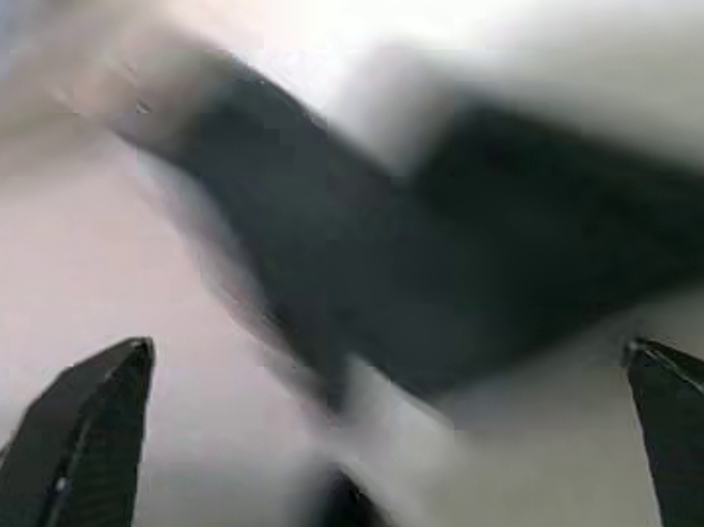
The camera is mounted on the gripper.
How far is the point at <119, 397> from where the picture was taken? Tell me briefly.
Answer: I'd estimate 95 millimetres.
How much is the distance from the point at <701, 462> to the point at <20, 444>? Tell me briefly.
Answer: They're about 76 millimetres apart.
In three-dimensional space, how far apart are the point at <70, 422> and the point at <119, 397>? Tell me briefly.
Answer: 12 millimetres or so.
How far does the point at <70, 422> lie from the point of view of this shot? Tell me briefly.
Answer: 83 millimetres.
